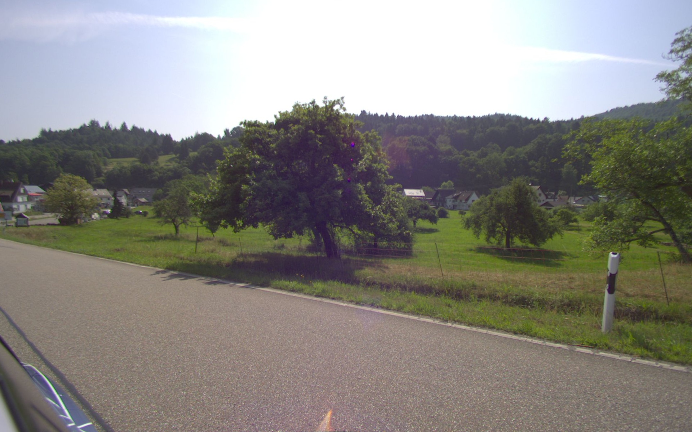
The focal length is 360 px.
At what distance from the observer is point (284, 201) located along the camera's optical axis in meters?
11.2

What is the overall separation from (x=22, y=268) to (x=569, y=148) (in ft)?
83.7

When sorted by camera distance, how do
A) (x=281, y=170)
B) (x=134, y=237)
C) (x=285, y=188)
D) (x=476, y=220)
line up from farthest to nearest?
(x=134, y=237) > (x=476, y=220) > (x=281, y=170) > (x=285, y=188)

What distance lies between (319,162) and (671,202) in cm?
1797

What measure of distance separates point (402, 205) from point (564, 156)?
519 inches

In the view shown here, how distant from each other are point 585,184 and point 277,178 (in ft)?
47.4

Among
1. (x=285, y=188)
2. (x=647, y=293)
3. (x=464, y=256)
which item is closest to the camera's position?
(x=647, y=293)

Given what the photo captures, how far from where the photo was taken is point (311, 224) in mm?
10994

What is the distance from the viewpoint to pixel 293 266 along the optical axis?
35.9 ft

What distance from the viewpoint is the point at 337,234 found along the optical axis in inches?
655

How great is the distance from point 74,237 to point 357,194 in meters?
66.2

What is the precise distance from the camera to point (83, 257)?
15125 millimetres

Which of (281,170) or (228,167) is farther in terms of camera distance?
(281,170)

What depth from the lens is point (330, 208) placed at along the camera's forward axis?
10.6m

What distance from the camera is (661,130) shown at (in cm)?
1524

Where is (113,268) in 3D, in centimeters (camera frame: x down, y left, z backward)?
(165, 723, -1144)

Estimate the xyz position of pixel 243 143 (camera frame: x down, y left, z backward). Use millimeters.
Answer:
(-2549, 3583, -13297)

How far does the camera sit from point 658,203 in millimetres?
18047

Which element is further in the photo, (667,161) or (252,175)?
(667,161)

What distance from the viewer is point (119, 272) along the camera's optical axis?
409 inches

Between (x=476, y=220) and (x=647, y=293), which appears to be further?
(x=476, y=220)

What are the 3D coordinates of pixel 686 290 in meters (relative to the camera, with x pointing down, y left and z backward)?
(1.20, -5.59, -5.82)

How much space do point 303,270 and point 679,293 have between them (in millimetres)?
8025
